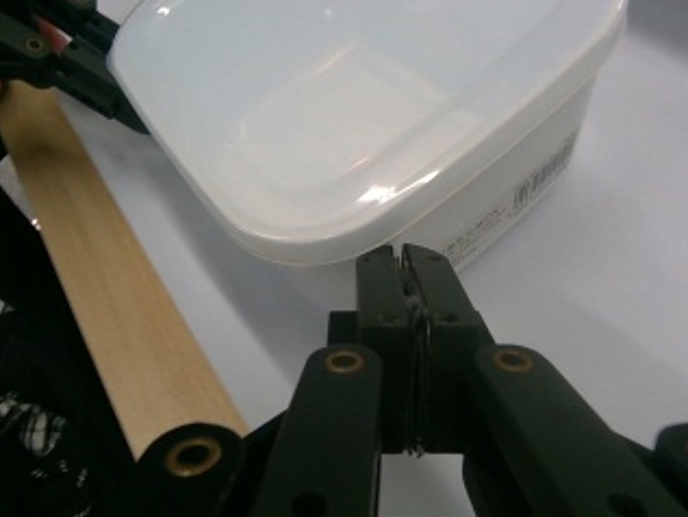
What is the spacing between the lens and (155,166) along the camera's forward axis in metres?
0.216

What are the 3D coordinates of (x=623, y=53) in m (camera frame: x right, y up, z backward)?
(0.105, 0.077, -0.172)

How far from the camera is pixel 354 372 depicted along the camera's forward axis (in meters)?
0.068

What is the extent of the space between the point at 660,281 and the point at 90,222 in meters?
0.238

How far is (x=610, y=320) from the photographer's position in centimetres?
13.5

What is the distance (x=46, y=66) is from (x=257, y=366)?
0.412ft

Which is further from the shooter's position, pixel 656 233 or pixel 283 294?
pixel 283 294

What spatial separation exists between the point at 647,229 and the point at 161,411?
7.07 inches

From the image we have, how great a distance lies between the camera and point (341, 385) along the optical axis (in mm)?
65

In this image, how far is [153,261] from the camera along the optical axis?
0.192 m

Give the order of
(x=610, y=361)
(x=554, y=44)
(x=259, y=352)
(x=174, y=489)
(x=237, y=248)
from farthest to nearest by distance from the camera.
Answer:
(x=237, y=248)
(x=259, y=352)
(x=610, y=361)
(x=554, y=44)
(x=174, y=489)

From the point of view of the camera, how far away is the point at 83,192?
240 mm

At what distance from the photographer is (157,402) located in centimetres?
18.2

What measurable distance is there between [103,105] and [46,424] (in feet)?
0.547

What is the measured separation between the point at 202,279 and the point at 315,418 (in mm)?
134

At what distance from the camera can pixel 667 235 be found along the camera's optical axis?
14.0 centimetres

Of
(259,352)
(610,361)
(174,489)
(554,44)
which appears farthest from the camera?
(259,352)

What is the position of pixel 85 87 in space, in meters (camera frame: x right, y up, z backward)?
(-0.091, 0.060, -0.168)

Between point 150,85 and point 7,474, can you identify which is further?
point 7,474

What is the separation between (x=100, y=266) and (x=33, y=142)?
106 mm

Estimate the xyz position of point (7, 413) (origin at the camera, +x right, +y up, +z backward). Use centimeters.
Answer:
(-16.1, -7.4, -22.9)

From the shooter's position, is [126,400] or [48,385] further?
[48,385]

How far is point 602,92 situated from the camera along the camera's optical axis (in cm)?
16.8
